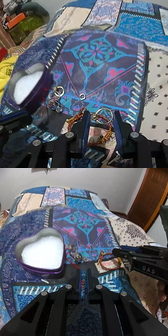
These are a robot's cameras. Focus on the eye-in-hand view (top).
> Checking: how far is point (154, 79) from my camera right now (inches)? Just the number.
6.1
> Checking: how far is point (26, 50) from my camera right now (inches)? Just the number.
13.2
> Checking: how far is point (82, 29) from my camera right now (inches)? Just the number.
13.1
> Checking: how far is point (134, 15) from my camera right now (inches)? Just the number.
17.0
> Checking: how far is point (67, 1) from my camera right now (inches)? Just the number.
46.5
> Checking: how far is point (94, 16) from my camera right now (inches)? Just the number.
19.9
